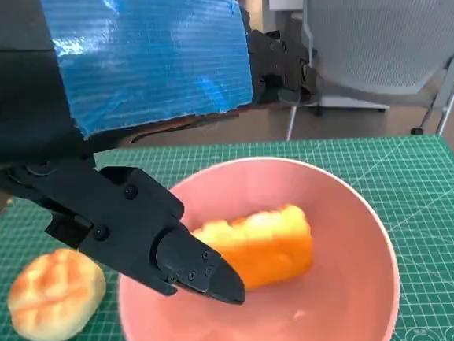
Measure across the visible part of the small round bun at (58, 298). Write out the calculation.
Physical size ≈ 7.6 cm
Opposite edges: (21, 272), (88, 320)
Size in pixels = sqrt((88 - 21)^2 + (320 - 272)^2) = 82 px
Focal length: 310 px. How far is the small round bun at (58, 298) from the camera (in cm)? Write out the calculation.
Depth = focal length * physical size / size in pixels = 310 * 7.6 / 82 = 28.7 cm
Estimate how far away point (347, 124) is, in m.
1.570
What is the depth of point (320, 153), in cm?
44.0
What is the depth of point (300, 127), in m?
1.564
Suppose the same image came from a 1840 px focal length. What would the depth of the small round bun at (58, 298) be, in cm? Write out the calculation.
Depth = focal length * physical size / size in pixels = 1840 * 7.6 / 82 = 170.5 cm
